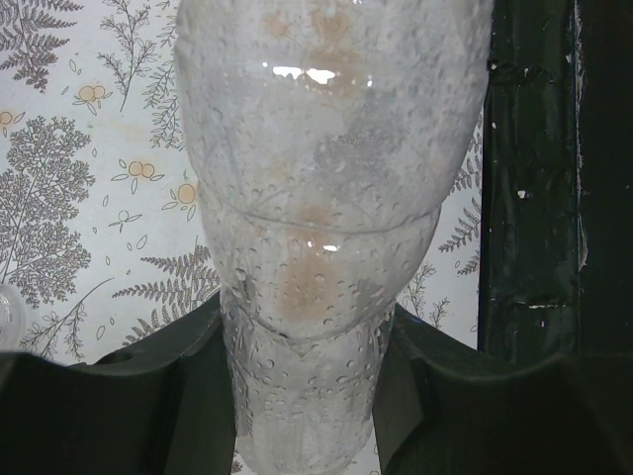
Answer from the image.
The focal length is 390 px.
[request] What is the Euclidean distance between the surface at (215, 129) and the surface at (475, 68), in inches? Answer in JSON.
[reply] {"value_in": 1.8}
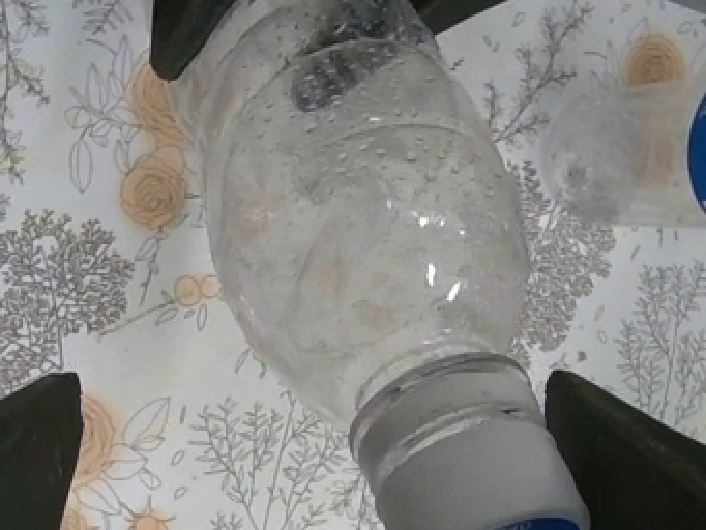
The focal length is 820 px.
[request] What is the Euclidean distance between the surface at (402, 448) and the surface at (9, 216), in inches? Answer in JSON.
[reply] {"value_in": 9.3}
